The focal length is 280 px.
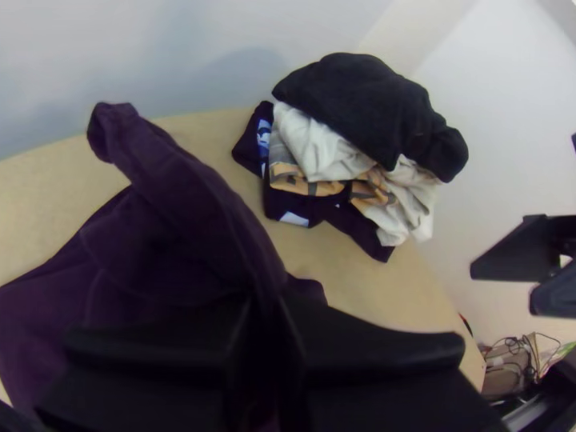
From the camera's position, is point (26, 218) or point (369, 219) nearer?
point (26, 218)

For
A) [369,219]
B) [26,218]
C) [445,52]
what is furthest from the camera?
[445,52]

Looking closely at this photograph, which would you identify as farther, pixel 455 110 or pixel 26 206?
pixel 455 110

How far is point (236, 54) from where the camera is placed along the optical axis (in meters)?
0.416

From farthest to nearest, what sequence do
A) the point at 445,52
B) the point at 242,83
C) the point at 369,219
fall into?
1. the point at 445,52
2. the point at 242,83
3. the point at 369,219

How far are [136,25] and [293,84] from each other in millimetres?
211

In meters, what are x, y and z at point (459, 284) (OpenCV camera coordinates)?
(1.179, 0.452, 1.578)

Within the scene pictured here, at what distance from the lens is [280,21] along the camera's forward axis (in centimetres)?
41.2

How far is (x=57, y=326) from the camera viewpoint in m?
0.143

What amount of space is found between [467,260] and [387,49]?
4.481 feet

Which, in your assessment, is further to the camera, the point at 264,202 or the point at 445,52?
the point at 445,52

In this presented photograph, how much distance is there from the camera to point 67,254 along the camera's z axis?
17.8 centimetres

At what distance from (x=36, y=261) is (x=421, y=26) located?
1.305m

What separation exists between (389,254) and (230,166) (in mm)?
274

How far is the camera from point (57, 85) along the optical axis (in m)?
0.210

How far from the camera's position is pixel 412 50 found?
1.016m

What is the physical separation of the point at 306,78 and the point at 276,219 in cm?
17.5

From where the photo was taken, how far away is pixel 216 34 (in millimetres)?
346

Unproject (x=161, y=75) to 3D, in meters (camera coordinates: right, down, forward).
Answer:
(-0.181, -0.209, 0.337)

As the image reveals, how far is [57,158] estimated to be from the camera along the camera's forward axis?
0.224m

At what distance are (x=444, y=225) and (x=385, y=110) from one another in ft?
5.204

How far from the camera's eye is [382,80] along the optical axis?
0.863 ft

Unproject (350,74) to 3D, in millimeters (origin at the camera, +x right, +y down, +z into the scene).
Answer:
(74, -161, 282)
